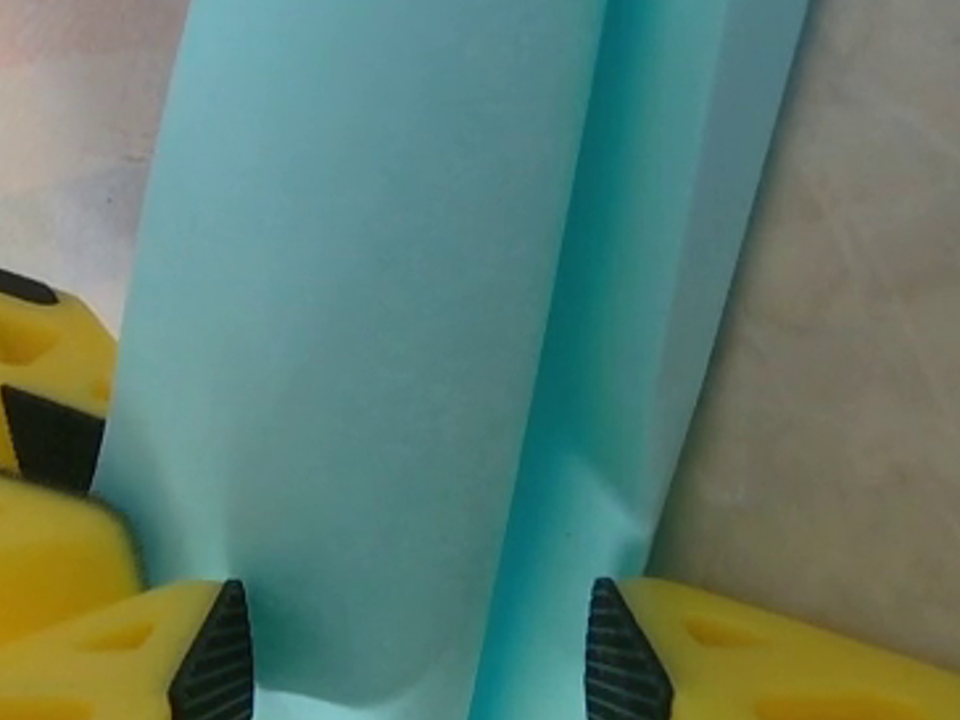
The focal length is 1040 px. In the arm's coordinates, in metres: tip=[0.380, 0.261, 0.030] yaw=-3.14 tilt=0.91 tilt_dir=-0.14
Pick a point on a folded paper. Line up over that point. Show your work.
Folded paper: pixel (441, 130)
Spot straight below the gripper: (429, 626)
Error right in the image ≈ 0.001 m
Error up in the image ≈ 0.045 m
Image right, in the arm's axes = (cos(yaw), sin(yaw)) = (cos(-3.14), sin(-3.14)) = (-1.000, -0.002)
Image up, in the arm's axes = (-sin(yaw), cos(yaw)) = (0.002, -1.000)
Move = error right × image right + error up × image up = 0.001 × (-1.000, -0.002) + 0.045 × (0.002, -1.000) = (-0.001, -0.045) m
New position = tip + move = (0.380, 0.261) + (-0.001, -0.045) = (0.379, 0.216) m
Length of the move = √((-0.001)² + (-0.045)²) = 0.045 m
Lined up to begin with (within 0.02 m)? 0.045 ≥ 0.02, so no
